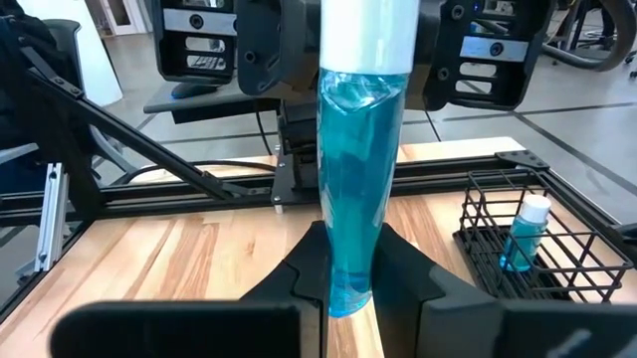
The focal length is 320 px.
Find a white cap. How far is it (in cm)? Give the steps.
Location: (535, 204)
Endpoints: (531, 222), (539, 195)
Apparent span = √((539 − 531)² + (222 − 195)²) = 28 px
Actual span ≈ 2.8 cm
Depth = focal length × actual span / apparent span = 320 × 2.8 / 28 = 32.0 cm
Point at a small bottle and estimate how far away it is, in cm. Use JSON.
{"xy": [530, 223], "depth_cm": 31.5}
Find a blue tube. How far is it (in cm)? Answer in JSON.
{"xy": [361, 98], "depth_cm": 7.0}
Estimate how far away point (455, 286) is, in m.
0.06
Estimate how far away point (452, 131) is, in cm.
277.0
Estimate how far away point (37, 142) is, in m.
0.45
